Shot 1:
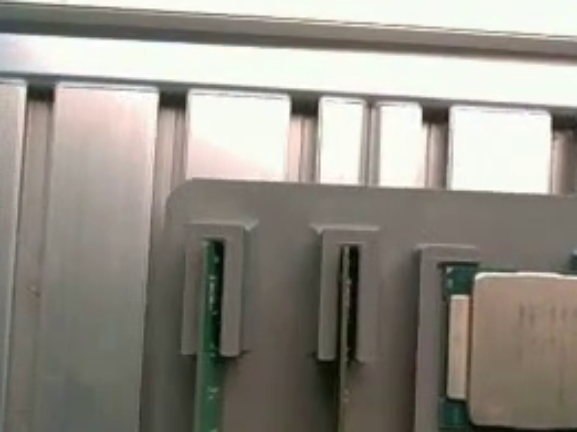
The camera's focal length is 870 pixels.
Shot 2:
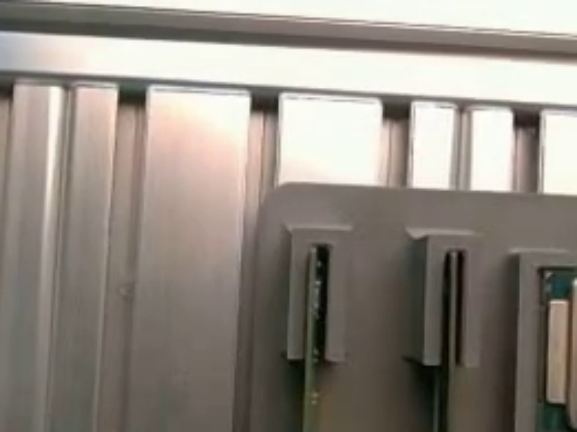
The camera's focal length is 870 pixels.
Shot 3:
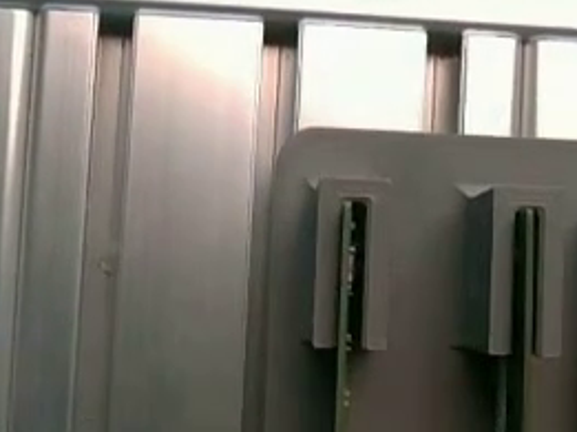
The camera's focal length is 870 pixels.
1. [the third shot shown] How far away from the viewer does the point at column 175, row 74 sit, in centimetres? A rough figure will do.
21 centimetres
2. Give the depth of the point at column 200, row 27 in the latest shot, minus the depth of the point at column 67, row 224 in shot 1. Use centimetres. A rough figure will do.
-5 centimetres
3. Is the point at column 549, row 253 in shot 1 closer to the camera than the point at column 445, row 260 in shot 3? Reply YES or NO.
NO
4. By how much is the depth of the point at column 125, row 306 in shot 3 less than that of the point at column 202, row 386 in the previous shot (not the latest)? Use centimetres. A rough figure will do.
5 centimetres
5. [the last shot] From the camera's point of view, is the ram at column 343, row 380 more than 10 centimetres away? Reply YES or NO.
YES
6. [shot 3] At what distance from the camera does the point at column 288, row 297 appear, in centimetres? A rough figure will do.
20 centimetres
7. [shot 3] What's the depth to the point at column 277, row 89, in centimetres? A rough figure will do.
21 centimetres
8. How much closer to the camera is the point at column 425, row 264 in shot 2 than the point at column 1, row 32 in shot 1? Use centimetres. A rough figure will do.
4 centimetres
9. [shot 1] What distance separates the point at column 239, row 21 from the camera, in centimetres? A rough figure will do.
27 centimetres
